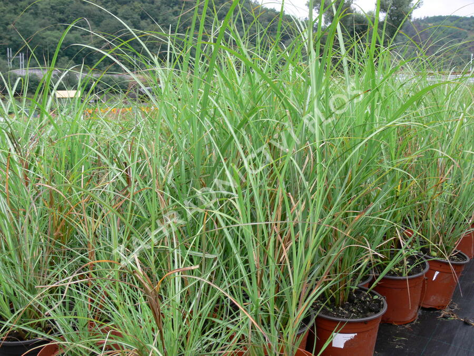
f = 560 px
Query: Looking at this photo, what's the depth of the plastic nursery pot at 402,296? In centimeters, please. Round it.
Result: 157 cm
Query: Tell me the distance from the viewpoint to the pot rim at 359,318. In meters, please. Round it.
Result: 1.28 m
